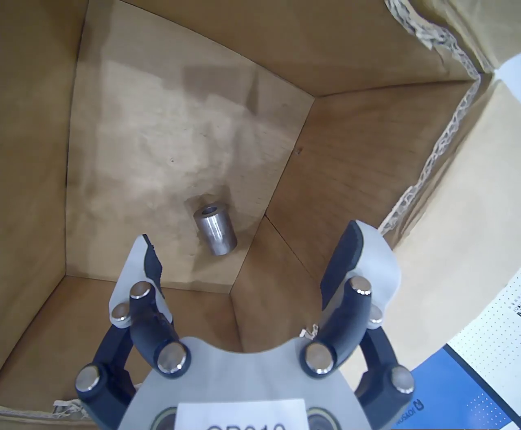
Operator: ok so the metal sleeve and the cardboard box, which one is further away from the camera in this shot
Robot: the metal sleeve
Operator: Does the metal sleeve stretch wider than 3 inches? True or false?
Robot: false
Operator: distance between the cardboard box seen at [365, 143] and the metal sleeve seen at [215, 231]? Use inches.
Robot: around 6.3 inches
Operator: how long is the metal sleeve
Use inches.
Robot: around 2.3 inches
